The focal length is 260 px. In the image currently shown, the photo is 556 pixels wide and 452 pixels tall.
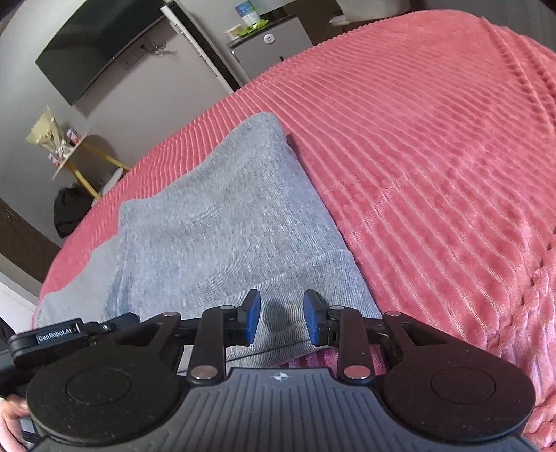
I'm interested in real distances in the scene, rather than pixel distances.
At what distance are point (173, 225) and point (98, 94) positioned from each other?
204.2cm

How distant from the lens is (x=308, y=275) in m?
0.15

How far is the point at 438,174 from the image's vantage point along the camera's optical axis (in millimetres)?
168

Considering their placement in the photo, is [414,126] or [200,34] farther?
[200,34]

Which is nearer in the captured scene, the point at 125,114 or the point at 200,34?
the point at 200,34

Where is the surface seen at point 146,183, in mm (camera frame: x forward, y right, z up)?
(480, -272, 110)

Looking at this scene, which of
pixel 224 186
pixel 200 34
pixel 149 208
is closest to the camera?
pixel 224 186

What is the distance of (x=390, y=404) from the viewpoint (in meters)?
0.04

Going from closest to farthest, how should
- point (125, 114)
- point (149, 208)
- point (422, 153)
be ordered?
point (422, 153) < point (149, 208) < point (125, 114)

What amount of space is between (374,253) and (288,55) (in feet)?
4.90

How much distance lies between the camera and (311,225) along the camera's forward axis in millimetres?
182

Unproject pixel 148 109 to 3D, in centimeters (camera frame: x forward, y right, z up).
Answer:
(164.6, -100.8, 98.7)

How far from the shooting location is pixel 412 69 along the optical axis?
26.9 cm

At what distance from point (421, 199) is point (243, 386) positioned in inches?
6.75

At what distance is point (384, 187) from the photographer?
0.19m

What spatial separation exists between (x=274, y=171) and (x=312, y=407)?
204 millimetres

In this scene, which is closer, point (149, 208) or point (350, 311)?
point (350, 311)

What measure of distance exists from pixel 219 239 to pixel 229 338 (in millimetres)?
142

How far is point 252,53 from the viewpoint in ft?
3.87

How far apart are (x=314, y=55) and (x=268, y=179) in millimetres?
427

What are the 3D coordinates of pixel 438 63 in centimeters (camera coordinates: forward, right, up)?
(25.0, 22.8, 24.6)

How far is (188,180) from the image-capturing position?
31.0cm

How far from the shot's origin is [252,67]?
124.2 centimetres
